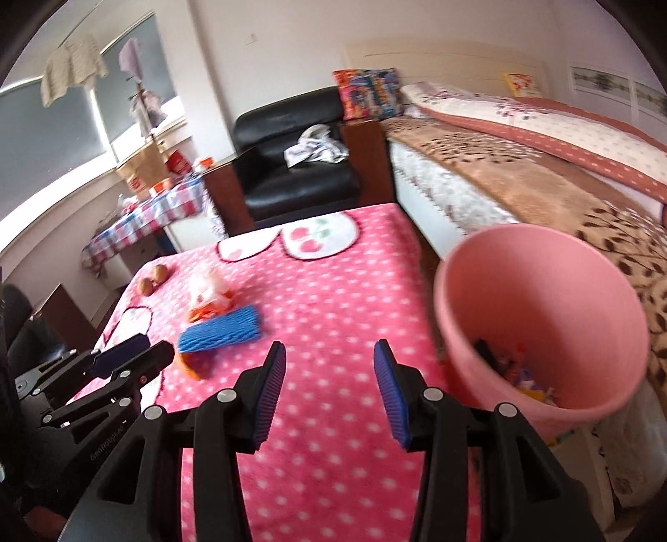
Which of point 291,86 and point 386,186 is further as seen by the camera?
point 291,86

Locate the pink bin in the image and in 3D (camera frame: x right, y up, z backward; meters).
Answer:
(542, 316), at (0.271, -0.043, -0.247)

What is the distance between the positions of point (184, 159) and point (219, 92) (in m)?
0.600

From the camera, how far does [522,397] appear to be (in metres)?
0.106

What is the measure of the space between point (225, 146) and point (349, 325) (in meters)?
1.835

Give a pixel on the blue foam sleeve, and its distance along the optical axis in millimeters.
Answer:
(220,329), 250 millimeters

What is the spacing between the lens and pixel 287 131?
142.0cm

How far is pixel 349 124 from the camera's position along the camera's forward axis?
100.6cm

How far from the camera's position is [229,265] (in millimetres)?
377

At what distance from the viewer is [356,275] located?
0.286 m

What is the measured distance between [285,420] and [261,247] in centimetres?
27.6

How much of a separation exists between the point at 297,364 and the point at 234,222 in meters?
1.220

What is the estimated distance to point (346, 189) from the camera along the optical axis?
116.9 cm

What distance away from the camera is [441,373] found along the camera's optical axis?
6.61 inches

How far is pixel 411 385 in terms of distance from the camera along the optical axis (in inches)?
3.36

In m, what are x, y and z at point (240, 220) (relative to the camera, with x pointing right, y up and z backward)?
(-0.479, 0.326, -1.260)

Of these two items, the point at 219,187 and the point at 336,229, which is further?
the point at 219,187

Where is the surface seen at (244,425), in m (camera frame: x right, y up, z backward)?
(-0.027, -0.044, -0.068)

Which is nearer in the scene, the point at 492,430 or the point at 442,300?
the point at 492,430
